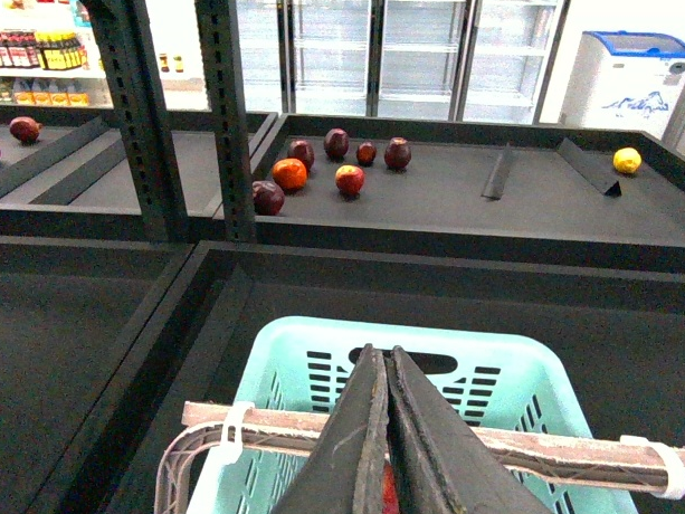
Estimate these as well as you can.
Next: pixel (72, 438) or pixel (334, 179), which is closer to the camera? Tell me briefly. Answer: Pixel (72, 438) is nearer.
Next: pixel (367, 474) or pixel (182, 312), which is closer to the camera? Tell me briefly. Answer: Pixel (367, 474) is nearer.
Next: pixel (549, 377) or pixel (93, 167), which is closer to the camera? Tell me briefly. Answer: Pixel (549, 377) is nearer.
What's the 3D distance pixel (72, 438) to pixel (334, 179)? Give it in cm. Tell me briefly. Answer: Around 92.0 cm.
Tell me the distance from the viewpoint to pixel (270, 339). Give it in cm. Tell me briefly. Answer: Around 43.9 cm.
